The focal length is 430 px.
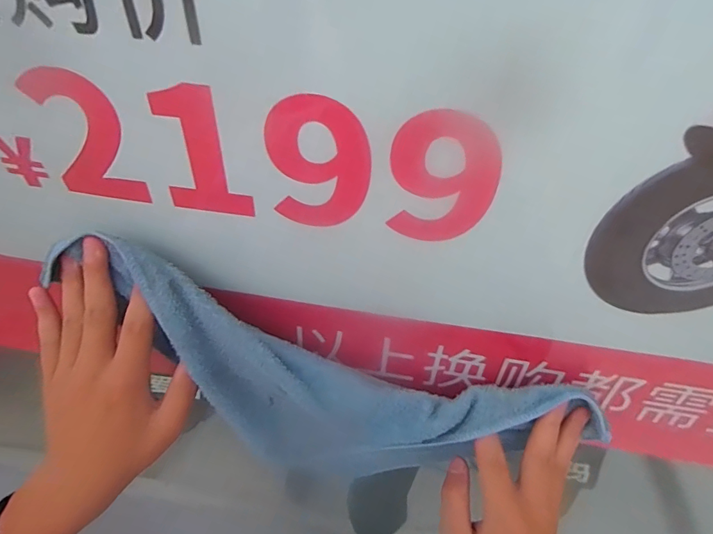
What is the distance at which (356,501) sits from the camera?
149.1cm

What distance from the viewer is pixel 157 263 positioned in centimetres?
28.0

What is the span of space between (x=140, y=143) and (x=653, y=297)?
443 millimetres

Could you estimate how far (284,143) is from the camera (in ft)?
0.78

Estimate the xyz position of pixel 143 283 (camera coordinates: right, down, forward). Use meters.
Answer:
(-0.136, 0.011, 0.276)

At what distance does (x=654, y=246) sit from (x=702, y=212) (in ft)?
0.09

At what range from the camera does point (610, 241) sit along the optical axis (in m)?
0.25

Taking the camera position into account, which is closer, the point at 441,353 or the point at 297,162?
the point at 297,162

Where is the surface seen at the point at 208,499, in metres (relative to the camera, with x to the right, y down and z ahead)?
(-0.567, 0.888, 1.655)

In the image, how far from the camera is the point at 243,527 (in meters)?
1.61

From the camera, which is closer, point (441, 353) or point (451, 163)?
point (451, 163)

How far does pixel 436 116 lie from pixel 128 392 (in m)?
0.26

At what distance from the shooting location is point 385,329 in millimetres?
337

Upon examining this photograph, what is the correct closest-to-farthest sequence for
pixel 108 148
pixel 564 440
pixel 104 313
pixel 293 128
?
pixel 293 128 → pixel 108 148 → pixel 104 313 → pixel 564 440

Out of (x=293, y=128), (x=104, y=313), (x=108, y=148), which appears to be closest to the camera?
(x=293, y=128)

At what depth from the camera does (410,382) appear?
0.36m

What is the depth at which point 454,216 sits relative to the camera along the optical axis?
0.25 metres

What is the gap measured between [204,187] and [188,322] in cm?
9.2

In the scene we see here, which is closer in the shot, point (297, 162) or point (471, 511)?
point (297, 162)

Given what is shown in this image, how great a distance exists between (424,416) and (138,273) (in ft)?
0.73

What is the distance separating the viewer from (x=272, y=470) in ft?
5.43

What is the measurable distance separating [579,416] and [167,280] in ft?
1.01

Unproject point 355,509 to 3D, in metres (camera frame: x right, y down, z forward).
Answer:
(-0.003, 0.830, 1.481)
